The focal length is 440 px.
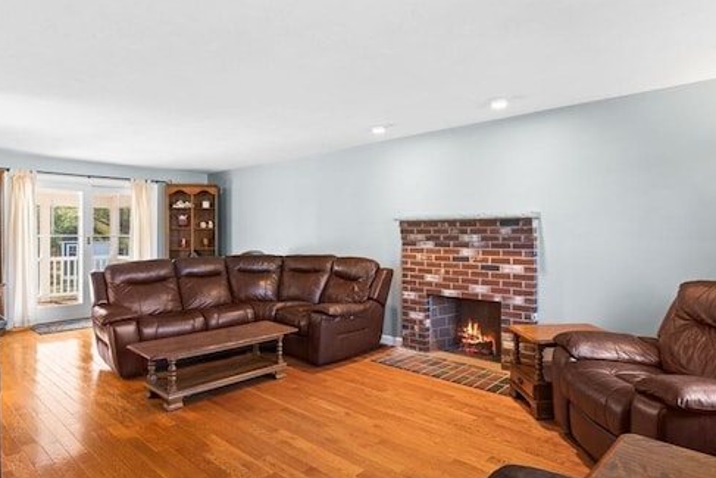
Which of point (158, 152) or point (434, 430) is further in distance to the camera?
point (158, 152)

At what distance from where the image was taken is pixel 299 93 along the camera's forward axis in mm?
3207

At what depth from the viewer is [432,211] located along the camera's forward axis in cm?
446

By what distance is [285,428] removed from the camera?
2784mm

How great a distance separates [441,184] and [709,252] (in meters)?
2.22

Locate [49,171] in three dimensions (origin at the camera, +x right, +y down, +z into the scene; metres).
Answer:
(-4.08, -0.90, 5.89)

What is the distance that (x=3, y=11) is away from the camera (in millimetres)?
2023

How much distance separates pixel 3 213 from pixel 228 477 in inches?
205

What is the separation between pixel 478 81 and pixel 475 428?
7.40 ft

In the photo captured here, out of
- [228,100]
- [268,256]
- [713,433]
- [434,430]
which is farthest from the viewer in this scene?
[268,256]

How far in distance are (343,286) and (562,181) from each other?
7.95ft

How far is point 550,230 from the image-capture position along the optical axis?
3.67 m

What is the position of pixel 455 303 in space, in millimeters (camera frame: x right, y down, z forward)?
(1036, 685, 4662)

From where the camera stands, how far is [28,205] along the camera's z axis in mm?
5617

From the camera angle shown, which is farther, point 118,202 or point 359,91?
point 118,202

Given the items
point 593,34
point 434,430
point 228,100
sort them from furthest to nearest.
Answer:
1. point 228,100
2. point 434,430
3. point 593,34

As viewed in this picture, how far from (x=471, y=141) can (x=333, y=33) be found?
2284 mm

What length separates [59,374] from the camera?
3876 millimetres

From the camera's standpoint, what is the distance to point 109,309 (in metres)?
3.98

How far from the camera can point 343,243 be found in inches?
213

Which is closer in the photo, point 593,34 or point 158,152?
point 593,34

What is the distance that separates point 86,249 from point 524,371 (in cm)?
596

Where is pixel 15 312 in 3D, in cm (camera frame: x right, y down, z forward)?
(-425, 91, 558)
